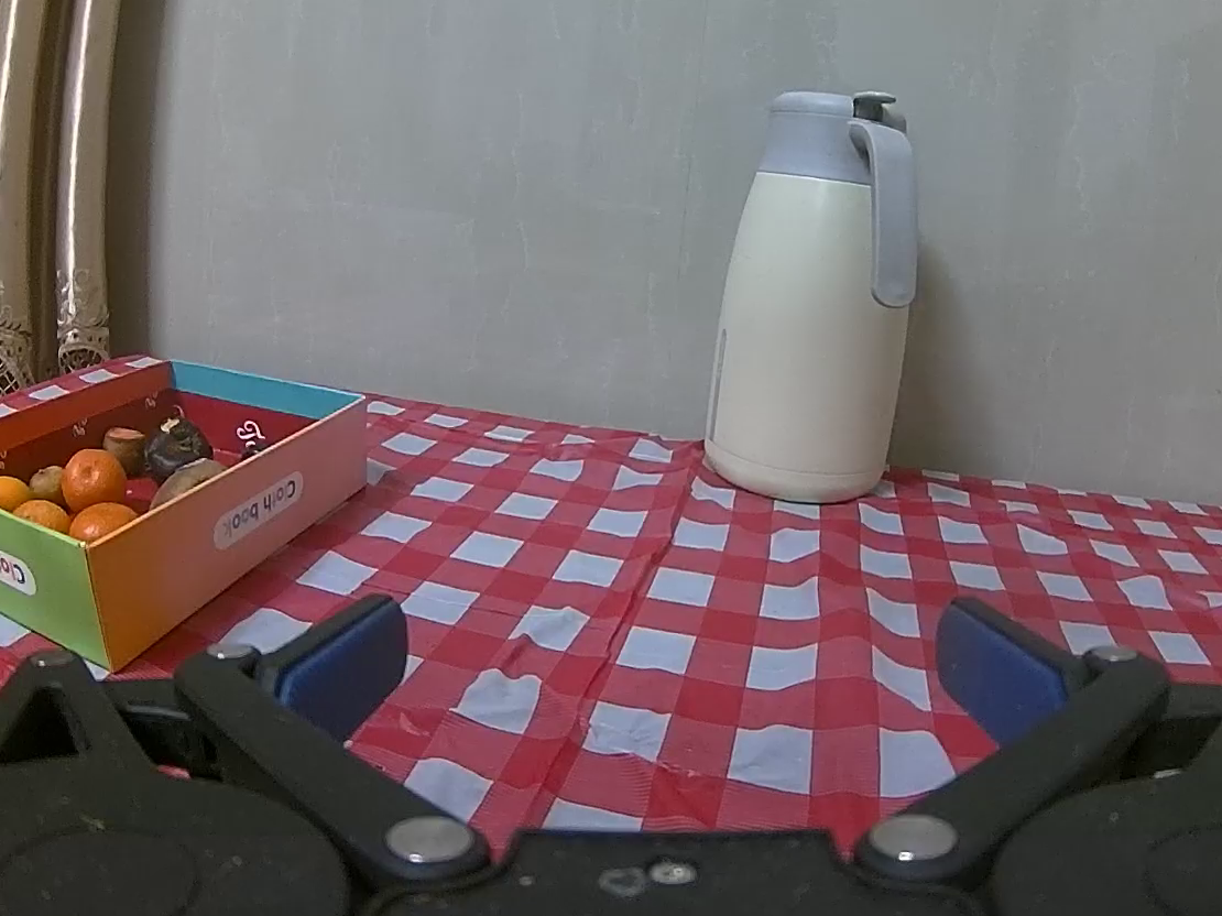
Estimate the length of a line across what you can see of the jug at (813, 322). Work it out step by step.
Physical span ≈ 26.4 cm
Edge pixels: (784, 500), (851, 96)
Span in pixels = √((851 − 784)² + (500 − 96)²) = 410 px
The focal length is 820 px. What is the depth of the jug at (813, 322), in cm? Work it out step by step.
Distance from the camera = focal length × physical span ÷ span in pixels = 820 × 26.4 ÷ 410 = 52.8 cm
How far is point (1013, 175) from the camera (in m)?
0.590
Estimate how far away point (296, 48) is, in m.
0.660
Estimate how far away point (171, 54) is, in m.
0.680
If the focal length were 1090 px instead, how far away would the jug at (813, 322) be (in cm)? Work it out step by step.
Distance from the camera = focal length × physical span ÷ span in pixels = 1090 × 26.4 ÷ 410 = 70.2 cm
